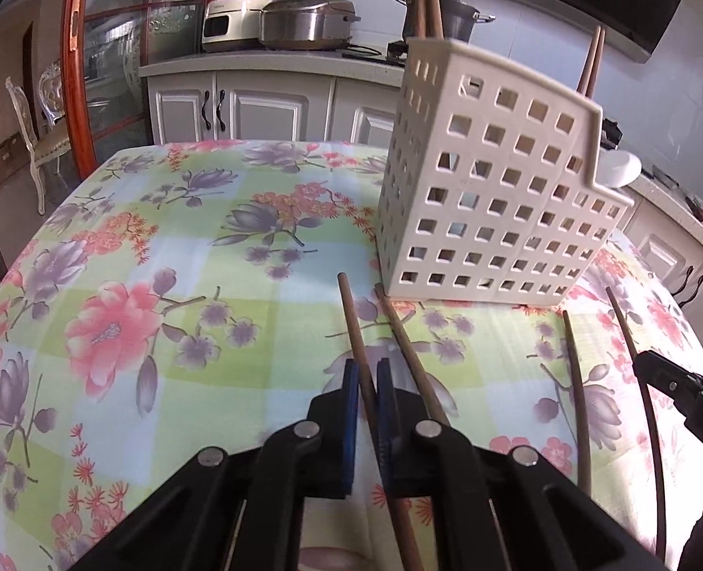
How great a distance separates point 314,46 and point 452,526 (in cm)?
107.2

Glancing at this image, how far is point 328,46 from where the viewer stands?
2.597 feet

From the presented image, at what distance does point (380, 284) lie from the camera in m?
0.201

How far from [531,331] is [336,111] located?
64.9 centimetres

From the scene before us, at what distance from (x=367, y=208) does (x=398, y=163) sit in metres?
0.099

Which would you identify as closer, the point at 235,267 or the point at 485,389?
the point at 485,389

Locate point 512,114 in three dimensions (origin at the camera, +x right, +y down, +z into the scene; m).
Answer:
(0.067, -0.074, 0.105)

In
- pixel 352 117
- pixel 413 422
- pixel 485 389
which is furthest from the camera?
pixel 352 117

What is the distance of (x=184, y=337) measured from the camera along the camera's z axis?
0.156 metres

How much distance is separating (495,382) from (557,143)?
13.3cm

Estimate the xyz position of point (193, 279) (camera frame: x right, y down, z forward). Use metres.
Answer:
(-0.104, -0.004, 0.186)

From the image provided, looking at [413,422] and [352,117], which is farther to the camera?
[352,117]

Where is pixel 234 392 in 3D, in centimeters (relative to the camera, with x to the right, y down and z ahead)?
(-5.7, 5.1, 13.9)

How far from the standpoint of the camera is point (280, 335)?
0.166m

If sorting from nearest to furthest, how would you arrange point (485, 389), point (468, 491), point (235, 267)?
1. point (468, 491)
2. point (485, 389)
3. point (235, 267)

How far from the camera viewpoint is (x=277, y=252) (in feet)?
0.702

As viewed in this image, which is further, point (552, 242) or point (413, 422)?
point (552, 242)

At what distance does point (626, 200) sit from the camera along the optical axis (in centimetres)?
12.8

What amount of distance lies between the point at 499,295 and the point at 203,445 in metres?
0.193

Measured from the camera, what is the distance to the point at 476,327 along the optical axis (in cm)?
18.7

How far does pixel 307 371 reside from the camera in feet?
0.504

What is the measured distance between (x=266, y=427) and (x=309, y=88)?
0.728 metres

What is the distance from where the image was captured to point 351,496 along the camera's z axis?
0.365ft
